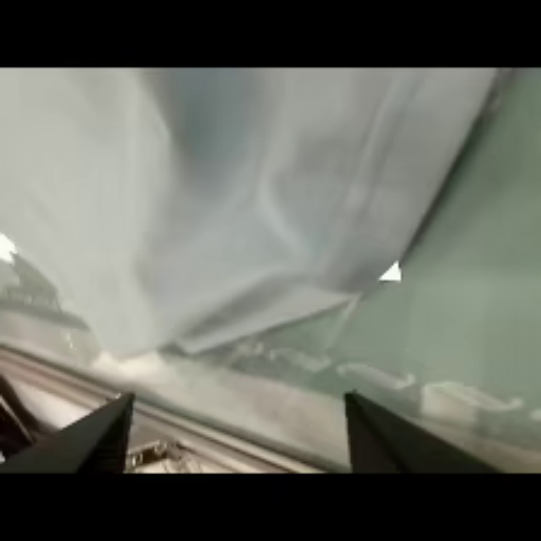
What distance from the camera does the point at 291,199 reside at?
19.0 centimetres

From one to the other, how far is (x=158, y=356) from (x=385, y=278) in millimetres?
194

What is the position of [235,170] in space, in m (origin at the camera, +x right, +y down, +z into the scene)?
(0.000, -0.046, 0.196)

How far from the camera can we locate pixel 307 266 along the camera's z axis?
20.7 cm

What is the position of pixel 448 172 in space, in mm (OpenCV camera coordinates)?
(57, -34, 148)

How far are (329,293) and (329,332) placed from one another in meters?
0.022

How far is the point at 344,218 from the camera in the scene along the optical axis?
0.593ft

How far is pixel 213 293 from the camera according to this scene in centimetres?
26.0

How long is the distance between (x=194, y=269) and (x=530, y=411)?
0.146 m

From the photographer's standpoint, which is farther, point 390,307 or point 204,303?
point 204,303

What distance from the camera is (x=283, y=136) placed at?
0.569 feet

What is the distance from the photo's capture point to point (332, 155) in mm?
167

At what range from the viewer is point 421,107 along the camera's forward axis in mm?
141

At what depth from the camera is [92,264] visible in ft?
1.042

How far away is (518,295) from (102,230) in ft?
0.649

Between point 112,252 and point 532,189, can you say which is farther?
point 112,252

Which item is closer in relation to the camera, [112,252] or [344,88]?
[344,88]

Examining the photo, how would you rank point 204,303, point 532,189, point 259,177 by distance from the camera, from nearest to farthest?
point 532,189
point 259,177
point 204,303

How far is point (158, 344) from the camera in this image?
1.103 ft

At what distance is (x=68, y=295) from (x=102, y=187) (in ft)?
0.445

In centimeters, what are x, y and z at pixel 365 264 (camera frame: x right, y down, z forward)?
(4.5, -1.2, 18.8)

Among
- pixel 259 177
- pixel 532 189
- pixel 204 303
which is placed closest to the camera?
pixel 532 189

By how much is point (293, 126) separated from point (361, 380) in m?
0.114
